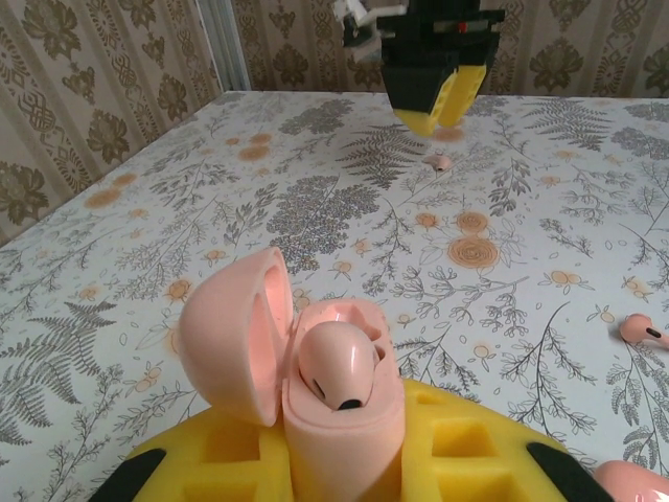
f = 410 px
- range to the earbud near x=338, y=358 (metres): 0.063
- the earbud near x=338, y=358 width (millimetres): 12
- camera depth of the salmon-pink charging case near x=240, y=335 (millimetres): 59
